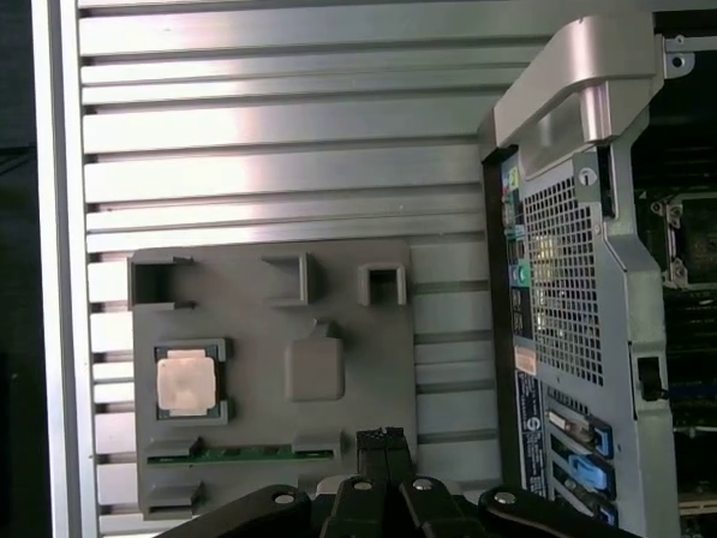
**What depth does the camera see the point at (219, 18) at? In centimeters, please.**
Approx. 38.3 centimeters

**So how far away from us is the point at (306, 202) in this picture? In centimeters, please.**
Approx. 38.2 centimeters

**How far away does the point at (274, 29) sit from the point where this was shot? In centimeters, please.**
Approx. 38.5 centimeters

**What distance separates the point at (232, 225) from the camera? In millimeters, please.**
Approx. 379 millimeters

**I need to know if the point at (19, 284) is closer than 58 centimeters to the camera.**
No

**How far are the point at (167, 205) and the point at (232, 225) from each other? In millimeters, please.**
Approx. 55 millimeters

